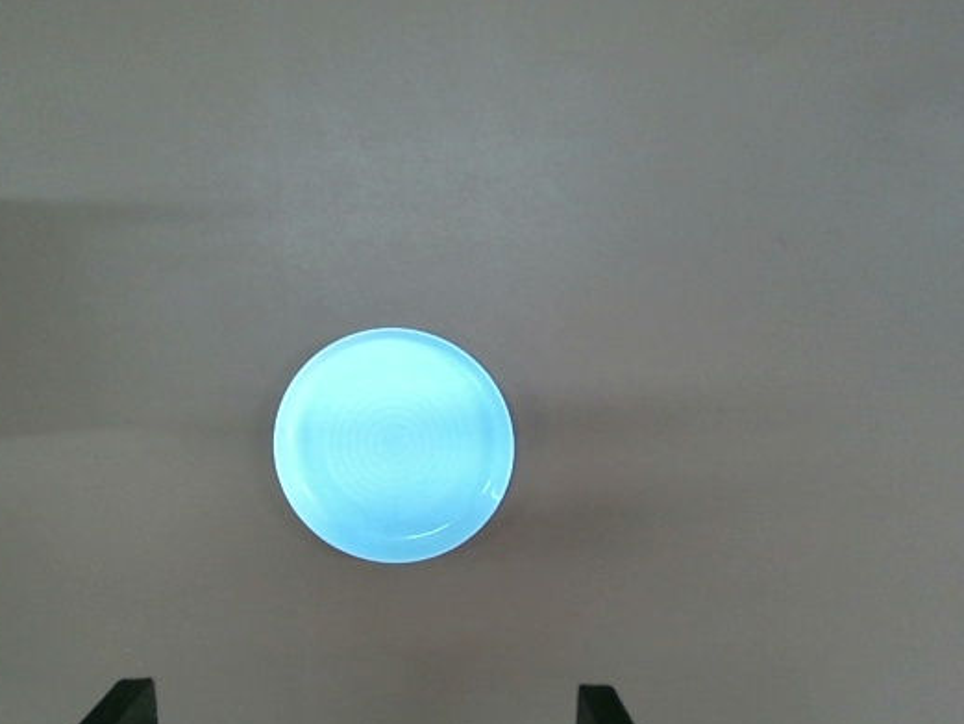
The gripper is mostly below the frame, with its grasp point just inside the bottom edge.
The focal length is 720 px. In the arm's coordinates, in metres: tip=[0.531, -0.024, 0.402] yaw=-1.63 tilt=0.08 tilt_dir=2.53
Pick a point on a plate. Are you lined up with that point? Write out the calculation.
Plate: pixel (393, 437)
Spot straight below the gripper: (424, 422)
Error right in the image ≈ -0.025 m
Error up in the image ≈ -0.013 m
Image right, in the arm's axes = (cos(yaw), sin(yaw)) = (cos(-1.63), sin(-1.63)) = (-0.059, -0.998)
Image up, in the arm's axes = (-sin(yaw), cos(yaw)) = (0.998, -0.059)
Move = error right × image right + error up × image up = -0.025 × (-0.059, -0.998) + (-0.013) × (0.998, -0.059) = (-0.011, 0.026) m
New position = tip + move = (0.531, -0.024) + (-0.011, 0.026) = (0.520, 0.002) m
Distance to move = √((-0.011)² + 0.026²) = 0.028 m
Lined up (within 0.02 m)? 0.028 ≥ 0.02, so no
